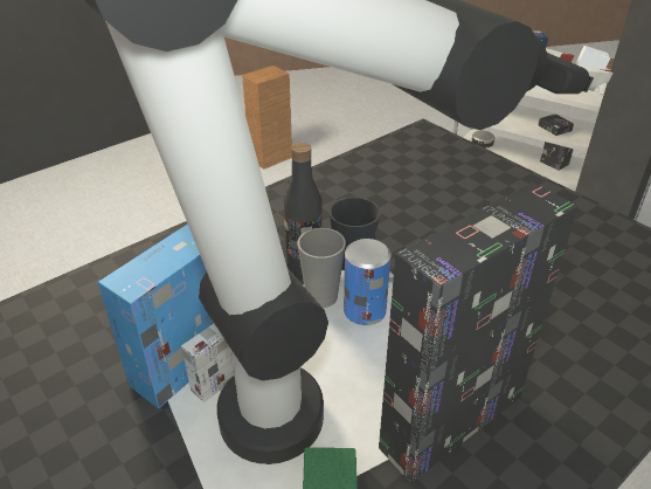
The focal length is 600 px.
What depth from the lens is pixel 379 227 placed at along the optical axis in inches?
43.85

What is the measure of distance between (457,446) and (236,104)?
0.516 m

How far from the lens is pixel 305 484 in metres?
0.684

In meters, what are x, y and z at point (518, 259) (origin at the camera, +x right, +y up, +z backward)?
(0.190, -0.014, -0.598)

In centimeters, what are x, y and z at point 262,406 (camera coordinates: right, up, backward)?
(-7.4, -18.9, -71.6)

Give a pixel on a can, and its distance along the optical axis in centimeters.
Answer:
(366,281), 86.0 centimeters

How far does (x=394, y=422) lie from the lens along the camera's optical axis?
2.296ft

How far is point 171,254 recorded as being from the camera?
0.752 meters

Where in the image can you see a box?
(157,314)

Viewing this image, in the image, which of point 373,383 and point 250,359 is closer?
point 250,359

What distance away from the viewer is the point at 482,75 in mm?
536

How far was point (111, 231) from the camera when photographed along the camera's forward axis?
264.7 cm

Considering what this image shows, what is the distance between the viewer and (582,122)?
7.023 ft

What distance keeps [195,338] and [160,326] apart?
0.054m

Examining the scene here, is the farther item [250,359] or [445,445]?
[445,445]

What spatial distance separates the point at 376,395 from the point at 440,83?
0.450 meters

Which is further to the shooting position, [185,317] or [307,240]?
[307,240]

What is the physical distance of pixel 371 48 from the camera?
1.607 ft

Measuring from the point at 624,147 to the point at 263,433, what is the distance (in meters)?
1.565
